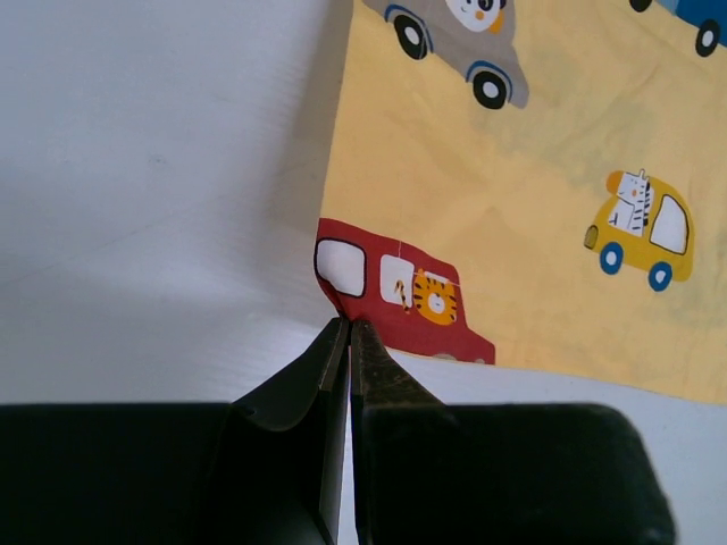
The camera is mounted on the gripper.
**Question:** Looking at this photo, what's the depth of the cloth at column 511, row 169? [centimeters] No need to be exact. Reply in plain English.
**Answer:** The cloth at column 511, row 169 is at a depth of 21 cm.

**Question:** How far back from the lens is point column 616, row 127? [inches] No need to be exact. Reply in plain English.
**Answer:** The camera is separated from point column 616, row 127 by 9 in.

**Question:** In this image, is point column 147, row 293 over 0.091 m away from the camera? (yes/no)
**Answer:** yes

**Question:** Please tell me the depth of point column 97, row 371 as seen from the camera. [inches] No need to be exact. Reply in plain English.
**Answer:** Point column 97, row 371 has a depth from the camera of 7 in.

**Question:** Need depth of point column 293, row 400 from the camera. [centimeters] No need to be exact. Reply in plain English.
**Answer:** Point column 293, row 400 lies at roughly 8 cm from the camera.

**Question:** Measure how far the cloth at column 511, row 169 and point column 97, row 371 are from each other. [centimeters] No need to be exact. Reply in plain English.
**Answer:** The 3D distance between the cloth at column 511, row 169 and point column 97, row 371 comes to 20 cm.

